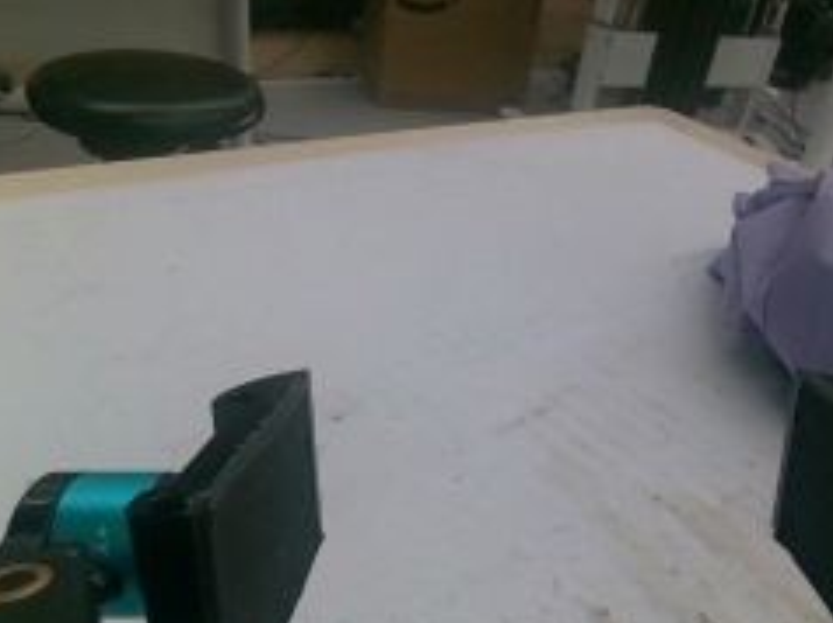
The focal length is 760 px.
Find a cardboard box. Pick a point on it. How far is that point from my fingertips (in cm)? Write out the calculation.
Where the fingertips would meet: pixel (548, 466), depth ≈ 11.4 cm
Cardboard box: pixel (449, 43), depth ≈ 242.5 cm
Ahead = object depth - fingertip depth = 242.5 - 11.4 = 231.1 cm
Right of the fingertips ≈ -11.8 cm
Down from the fingertips ≈ -120.0 cm
Total distance = √(ahead² + right² + down²) = √(231.1² + (-11.8)² + (-120.0)²) = 260.7 cm
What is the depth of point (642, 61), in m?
2.17
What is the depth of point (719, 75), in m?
2.39
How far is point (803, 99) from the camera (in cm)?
312.2
